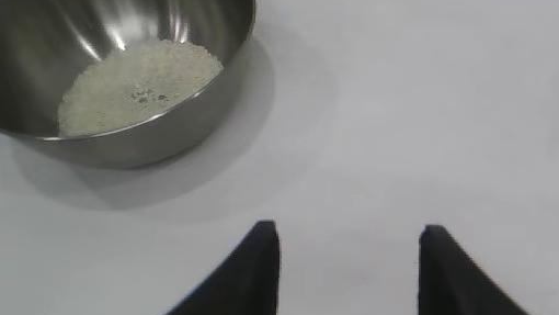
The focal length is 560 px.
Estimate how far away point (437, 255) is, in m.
0.105
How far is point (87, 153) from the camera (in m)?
0.359
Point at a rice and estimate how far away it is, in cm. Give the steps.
Pixel: (137, 81)
Edges: (59, 125), (204, 47)
Span in the image = √((204 − 59)² + (125 − 47)²) = 165 px
True span ≈ 12.5 cm
Depth = focal length × true span ÷ span in the image = 560 × 12.5 ÷ 165 = 42.4 cm
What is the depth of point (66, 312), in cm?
34.6
